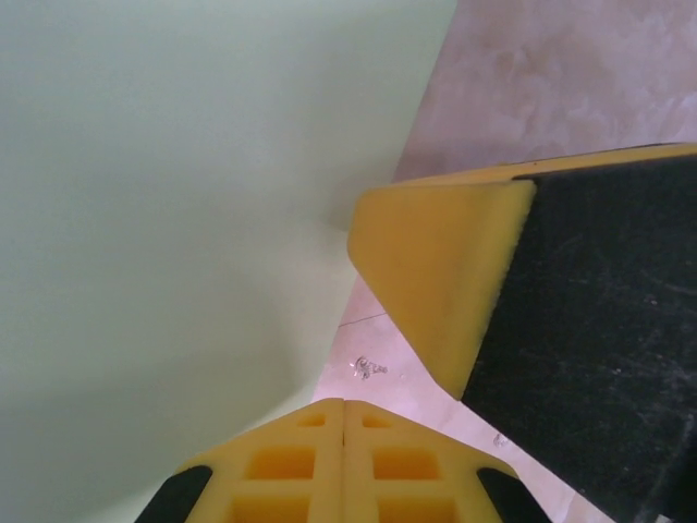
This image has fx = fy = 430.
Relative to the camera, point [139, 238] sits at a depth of 8.6cm.
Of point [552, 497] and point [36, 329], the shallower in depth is point [36, 329].
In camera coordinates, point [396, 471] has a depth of 7.2cm.
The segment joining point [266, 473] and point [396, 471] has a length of 2.2cm.
